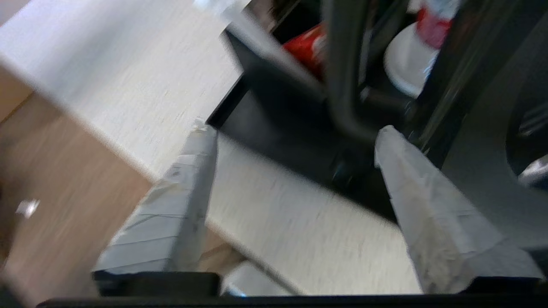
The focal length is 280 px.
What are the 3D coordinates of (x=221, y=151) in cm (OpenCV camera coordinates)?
(-5.8, -0.3, 30.0)

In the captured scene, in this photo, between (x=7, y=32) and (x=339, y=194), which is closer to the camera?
(x=339, y=194)

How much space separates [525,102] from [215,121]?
293 millimetres

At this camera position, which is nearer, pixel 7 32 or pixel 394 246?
pixel 394 246

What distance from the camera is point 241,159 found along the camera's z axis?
290mm

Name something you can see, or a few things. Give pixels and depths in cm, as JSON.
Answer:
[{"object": "coaster", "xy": [403, 68], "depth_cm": 26.9}, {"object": "handle", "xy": [342, 85], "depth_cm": 13.0}]

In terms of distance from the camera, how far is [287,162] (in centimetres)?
27.5

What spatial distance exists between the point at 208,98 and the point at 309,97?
145 mm

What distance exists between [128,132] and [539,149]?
0.411 m

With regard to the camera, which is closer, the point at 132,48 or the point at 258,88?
the point at 258,88

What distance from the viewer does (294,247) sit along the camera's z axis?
244mm

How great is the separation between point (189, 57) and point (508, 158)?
366 millimetres

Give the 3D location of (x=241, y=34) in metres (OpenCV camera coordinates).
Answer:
(-0.029, -0.103, 0.234)

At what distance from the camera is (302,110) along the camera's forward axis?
0.273 metres

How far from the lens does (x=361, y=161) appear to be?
0.239m

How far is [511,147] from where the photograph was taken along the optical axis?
8.47 inches

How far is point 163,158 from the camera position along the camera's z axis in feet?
1.026

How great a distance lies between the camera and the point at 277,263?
24.2 centimetres
